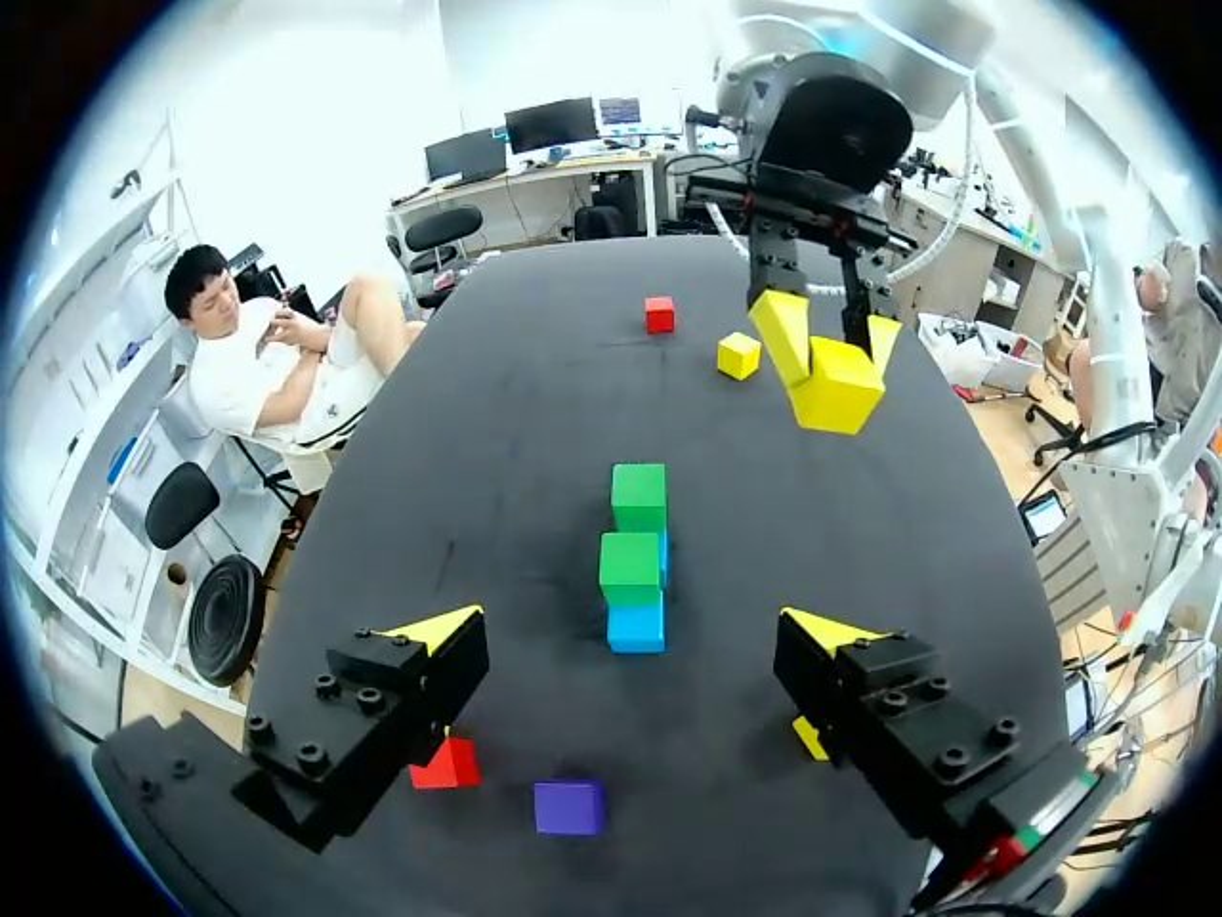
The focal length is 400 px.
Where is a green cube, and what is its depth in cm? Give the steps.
Position in the image: (638, 486)
Endpoints: (611, 498), (665, 498)
Size in the image = 665 - 611 = 54 px
Physical size ≈ 3.0 cm
Depth = focal length · physical size / size in the image = 400 · 3.0 / 54 = 22.2 cm
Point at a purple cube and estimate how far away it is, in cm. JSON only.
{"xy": [569, 810], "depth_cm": 14.3}
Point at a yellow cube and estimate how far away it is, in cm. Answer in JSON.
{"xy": [837, 400], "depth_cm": 14.9}
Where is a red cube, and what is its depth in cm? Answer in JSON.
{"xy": [659, 310], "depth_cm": 41.3}
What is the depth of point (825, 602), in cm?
23.1
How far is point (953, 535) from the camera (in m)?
0.243
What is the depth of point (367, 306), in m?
0.875
